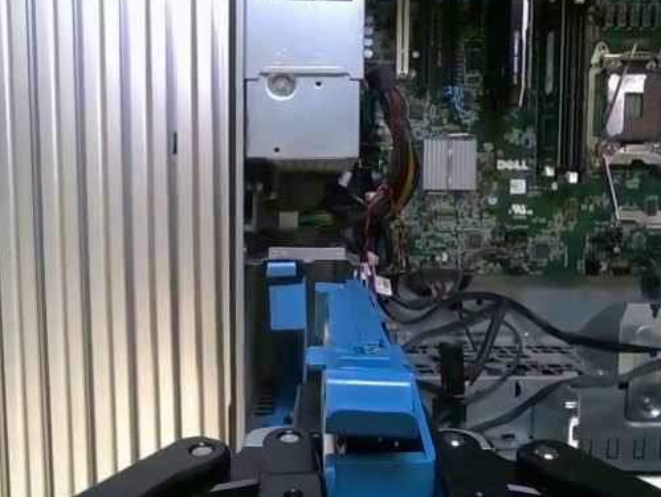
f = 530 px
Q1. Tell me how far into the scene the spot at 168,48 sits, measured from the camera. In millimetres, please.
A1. around 456 millimetres

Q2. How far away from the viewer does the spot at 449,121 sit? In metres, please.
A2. around 0.445 metres

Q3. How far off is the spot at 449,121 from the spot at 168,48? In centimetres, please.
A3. around 25.3 centimetres

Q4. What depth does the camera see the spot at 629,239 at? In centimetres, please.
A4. around 45.9 centimetres

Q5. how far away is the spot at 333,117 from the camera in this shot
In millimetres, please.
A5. around 296 millimetres

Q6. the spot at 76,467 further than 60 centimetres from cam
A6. no

